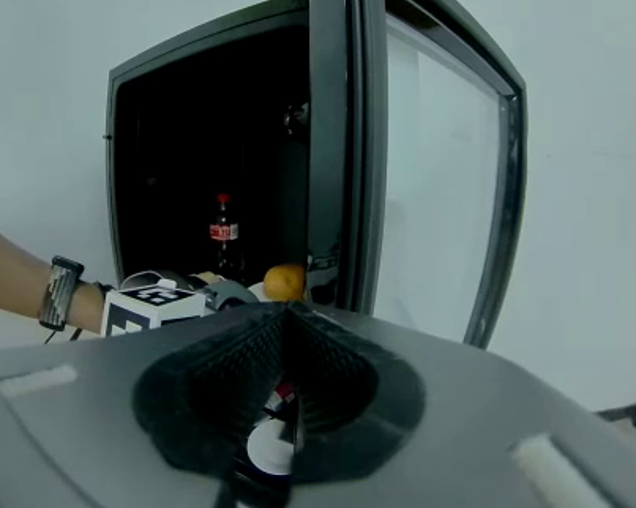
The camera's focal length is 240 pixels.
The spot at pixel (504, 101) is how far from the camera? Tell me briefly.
Estimated at 267 mm.
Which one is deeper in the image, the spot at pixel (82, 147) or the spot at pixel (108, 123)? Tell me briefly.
Looks like the spot at pixel (82, 147).
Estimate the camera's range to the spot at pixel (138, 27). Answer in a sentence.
The camera is 353 mm from the spot at pixel (138, 27).
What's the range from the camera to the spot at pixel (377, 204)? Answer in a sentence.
It's roughly 117 mm from the lens.
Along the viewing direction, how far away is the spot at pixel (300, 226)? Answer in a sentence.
It's about 487 mm away.
